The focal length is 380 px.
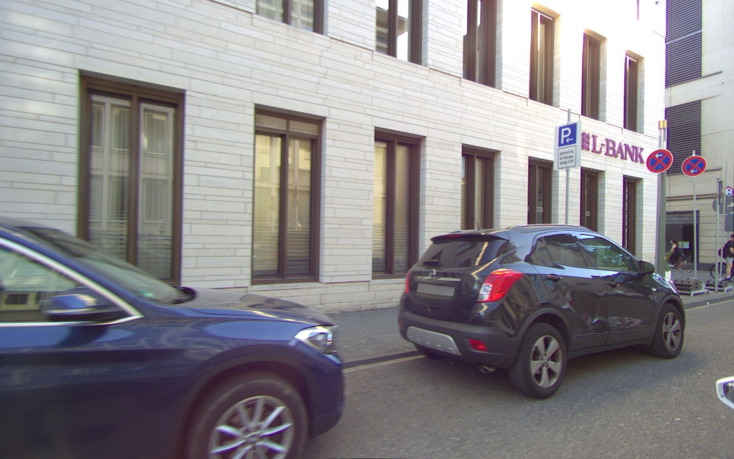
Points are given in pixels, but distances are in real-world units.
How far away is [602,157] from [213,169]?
38.1ft

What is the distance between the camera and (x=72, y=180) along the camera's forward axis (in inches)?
205

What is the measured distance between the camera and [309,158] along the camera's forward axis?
745cm

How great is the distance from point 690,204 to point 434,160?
22.8m

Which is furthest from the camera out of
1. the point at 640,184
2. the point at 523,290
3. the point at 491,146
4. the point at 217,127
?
the point at 640,184

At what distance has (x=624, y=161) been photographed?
12.7m

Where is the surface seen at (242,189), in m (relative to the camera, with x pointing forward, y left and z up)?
(6.32, 2.13, 0.68)

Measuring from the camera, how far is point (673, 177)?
23.4 meters

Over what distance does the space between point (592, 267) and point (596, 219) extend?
9158 millimetres

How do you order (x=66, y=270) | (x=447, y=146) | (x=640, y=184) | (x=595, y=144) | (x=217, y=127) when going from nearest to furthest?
(x=66, y=270), (x=217, y=127), (x=447, y=146), (x=595, y=144), (x=640, y=184)

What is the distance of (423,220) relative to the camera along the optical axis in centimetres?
832

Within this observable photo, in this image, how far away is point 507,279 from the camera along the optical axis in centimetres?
358

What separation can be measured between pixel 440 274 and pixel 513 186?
677 centimetres

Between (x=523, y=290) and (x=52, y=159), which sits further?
(x=52, y=159)

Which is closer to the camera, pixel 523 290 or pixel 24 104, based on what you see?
pixel 523 290

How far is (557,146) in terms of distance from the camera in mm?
7898

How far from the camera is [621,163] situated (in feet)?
41.2

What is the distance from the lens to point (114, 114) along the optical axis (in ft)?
19.5

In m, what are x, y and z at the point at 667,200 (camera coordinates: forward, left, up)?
(23.71, -18.75, 1.95)

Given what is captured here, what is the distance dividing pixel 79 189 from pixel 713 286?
1670cm

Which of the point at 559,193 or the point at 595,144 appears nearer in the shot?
the point at 559,193

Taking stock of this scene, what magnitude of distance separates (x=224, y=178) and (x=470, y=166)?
19.5 ft

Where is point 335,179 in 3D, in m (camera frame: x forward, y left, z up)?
(7.24, 0.66, 0.98)
